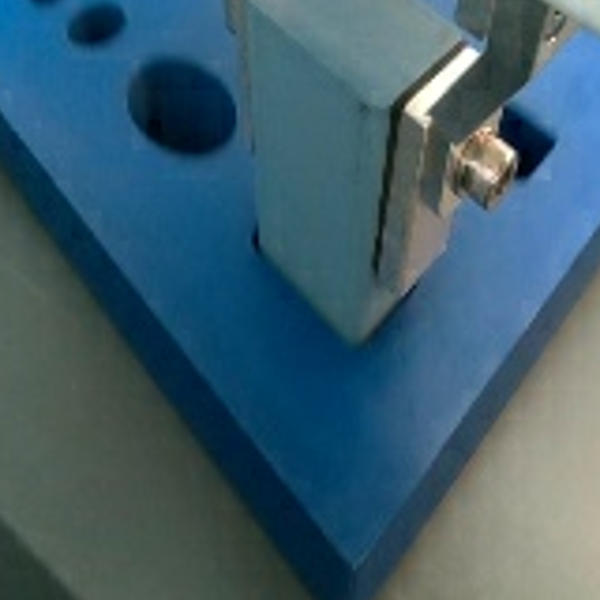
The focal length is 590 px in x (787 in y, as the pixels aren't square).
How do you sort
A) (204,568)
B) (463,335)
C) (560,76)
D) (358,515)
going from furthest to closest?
(560,76) → (204,568) → (463,335) → (358,515)

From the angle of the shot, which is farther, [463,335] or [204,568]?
[204,568]

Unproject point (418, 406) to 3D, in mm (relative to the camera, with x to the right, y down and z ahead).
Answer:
(29, 20, 144)

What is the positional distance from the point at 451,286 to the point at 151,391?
10.5 cm

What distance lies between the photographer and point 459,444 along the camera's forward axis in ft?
0.51

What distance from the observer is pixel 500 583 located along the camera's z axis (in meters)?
0.17

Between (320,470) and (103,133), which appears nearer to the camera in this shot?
(320,470)

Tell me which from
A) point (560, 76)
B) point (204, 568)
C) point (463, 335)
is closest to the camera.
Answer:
point (463, 335)

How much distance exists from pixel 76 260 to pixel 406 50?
0.14 metres

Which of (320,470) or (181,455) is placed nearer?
(320,470)

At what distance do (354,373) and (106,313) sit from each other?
0.352 feet

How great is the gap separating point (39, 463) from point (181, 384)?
0.06 metres

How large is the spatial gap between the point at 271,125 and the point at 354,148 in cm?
2.7

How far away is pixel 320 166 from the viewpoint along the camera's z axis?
12.8cm

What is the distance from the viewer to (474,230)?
169 mm

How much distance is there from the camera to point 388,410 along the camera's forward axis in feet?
0.47

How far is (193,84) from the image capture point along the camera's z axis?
212 millimetres

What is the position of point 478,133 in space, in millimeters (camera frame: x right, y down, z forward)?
(32, -23, 106)

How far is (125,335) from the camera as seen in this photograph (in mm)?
206

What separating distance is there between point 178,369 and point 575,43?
0.16 m

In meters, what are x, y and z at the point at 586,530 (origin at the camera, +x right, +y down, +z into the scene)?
(0.088, 0.053, 0.179)

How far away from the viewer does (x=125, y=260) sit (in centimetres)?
16.6

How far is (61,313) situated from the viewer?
0.22 meters
